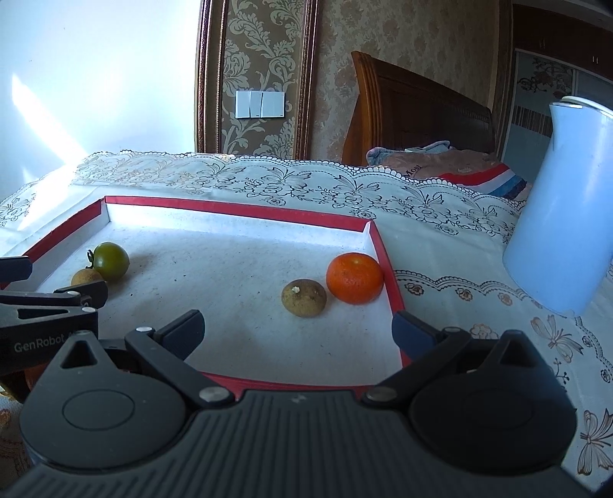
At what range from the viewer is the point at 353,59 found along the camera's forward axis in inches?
38.94

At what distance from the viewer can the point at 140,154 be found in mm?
562

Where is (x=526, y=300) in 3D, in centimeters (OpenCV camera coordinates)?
(24.3, 6.2, 22.5)

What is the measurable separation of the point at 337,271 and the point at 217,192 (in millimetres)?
249

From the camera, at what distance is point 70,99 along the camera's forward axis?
547mm

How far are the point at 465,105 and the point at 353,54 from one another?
1.100 m

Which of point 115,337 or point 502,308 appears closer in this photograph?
point 115,337

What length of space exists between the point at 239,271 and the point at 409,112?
49.15 inches

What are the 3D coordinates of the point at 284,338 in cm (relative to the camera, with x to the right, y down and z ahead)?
(-0.9, 6.4, 18.4)

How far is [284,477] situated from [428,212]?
1.405ft

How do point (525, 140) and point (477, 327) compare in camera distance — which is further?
point (525, 140)

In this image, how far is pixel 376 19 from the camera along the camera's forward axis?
94.9 centimetres

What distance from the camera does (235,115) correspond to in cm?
80.6

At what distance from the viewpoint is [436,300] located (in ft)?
0.743

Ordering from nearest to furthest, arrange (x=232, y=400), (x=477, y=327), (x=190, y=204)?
(x=232, y=400) < (x=477, y=327) < (x=190, y=204)

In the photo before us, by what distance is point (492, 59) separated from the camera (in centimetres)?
166.7

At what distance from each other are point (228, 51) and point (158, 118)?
0.287 meters

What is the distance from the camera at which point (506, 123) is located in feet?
7.678

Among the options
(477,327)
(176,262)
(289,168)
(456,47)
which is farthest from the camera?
(456,47)

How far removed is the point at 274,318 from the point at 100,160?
62.0 cm

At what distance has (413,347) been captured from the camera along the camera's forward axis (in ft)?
0.337

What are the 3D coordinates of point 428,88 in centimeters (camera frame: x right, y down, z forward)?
(69.5, -81.4, 124.0)

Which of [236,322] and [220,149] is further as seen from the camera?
[220,149]
